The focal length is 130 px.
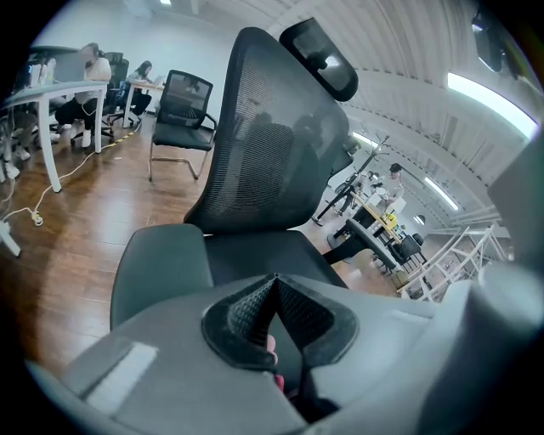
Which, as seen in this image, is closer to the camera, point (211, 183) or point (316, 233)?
point (211, 183)

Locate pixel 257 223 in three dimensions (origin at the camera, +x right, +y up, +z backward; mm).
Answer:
(-50, -24, -403)

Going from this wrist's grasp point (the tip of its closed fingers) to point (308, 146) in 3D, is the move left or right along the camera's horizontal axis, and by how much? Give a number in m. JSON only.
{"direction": "right", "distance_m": 0.103}

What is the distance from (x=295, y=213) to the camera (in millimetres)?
474

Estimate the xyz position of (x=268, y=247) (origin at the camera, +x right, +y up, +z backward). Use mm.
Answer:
(-16, -107, -415)

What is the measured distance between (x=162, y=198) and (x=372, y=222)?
2.222 metres

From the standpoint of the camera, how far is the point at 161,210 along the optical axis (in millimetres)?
740

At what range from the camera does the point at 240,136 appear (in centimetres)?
23.6

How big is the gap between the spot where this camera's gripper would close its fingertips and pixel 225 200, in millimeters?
230

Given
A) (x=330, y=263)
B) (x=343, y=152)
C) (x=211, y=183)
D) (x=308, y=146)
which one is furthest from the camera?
(x=343, y=152)

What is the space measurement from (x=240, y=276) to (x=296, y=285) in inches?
10.23

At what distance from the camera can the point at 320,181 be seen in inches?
18.31

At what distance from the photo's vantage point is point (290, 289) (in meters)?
0.083

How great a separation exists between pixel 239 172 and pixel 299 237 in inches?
14.69

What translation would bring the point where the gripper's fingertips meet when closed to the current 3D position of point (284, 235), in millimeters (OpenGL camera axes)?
(37, -27, -391)

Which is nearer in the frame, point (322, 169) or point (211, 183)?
point (211, 183)

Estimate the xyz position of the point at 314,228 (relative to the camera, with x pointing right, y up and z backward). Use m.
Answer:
(0.635, -0.193, -1.886)

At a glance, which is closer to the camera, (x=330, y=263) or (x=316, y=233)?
(x=330, y=263)

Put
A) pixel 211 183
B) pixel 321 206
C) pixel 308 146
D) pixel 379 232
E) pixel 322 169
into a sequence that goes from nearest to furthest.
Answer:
pixel 211 183 → pixel 308 146 → pixel 322 169 → pixel 379 232 → pixel 321 206

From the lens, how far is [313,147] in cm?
37.1

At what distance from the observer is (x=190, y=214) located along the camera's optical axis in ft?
0.859

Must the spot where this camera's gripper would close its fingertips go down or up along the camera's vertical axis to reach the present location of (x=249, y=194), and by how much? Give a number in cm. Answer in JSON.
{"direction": "up", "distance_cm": 10.8}

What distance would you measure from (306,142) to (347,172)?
3.699 m

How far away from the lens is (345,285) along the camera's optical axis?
0.434 meters

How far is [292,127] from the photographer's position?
0.984 ft

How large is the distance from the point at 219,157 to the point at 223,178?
1.78 inches

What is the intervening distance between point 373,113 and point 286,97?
4.683 metres
